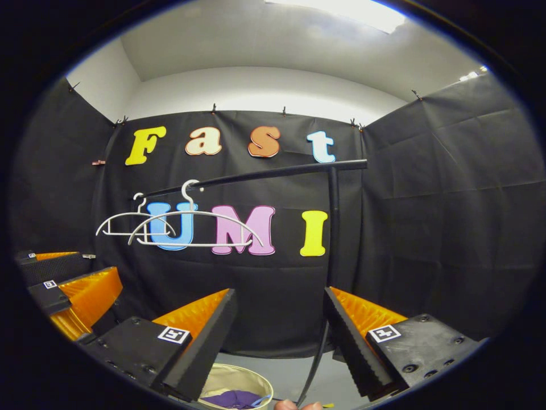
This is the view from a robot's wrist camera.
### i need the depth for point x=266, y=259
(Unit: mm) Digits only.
871

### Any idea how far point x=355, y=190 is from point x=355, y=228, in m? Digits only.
0.258

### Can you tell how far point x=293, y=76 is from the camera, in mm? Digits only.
1267

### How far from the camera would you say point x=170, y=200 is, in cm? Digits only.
85.7

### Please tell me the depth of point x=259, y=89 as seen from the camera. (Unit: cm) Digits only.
115.5

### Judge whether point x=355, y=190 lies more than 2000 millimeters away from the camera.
no

